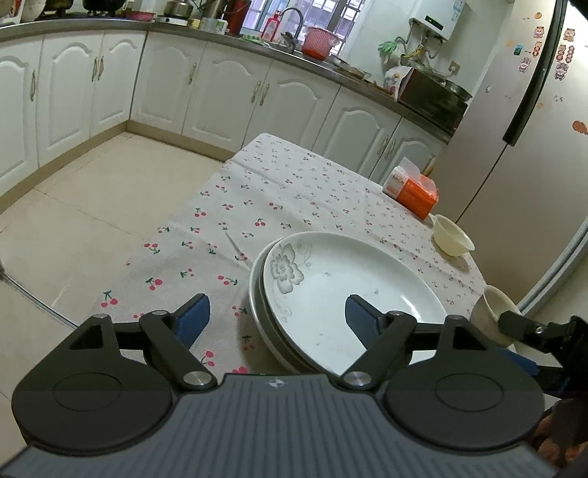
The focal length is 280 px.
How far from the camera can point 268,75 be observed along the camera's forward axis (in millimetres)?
1224

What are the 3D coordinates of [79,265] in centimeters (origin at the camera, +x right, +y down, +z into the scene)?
(-65.4, 10.0, 71.4)

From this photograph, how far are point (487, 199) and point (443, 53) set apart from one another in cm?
134.2

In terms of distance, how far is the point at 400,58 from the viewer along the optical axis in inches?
54.43

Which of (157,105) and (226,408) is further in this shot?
(157,105)

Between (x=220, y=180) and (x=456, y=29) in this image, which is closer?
(x=220, y=180)

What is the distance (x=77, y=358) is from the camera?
0.181 ft

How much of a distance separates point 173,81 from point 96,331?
1.545 metres

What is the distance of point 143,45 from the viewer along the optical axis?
1.094 meters

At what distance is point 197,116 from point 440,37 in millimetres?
1654

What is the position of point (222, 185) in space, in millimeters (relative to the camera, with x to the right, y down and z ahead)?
(-78, -65, 351)

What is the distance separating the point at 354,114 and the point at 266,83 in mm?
475

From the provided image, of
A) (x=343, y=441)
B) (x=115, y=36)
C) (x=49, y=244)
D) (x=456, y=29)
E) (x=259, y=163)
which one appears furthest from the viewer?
(x=456, y=29)

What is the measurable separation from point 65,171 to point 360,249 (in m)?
1.361

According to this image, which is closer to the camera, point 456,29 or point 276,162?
point 276,162

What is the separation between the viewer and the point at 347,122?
4.361 feet

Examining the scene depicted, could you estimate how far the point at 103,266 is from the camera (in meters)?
0.753

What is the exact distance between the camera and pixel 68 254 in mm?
716

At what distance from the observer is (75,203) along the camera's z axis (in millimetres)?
884

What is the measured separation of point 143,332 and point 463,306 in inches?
16.96

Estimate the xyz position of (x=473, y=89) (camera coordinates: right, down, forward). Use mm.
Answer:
(1365, -1032, 1410)

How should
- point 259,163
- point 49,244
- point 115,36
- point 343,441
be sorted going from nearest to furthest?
point 343,441 < point 259,163 < point 49,244 < point 115,36

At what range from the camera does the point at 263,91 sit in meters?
1.270
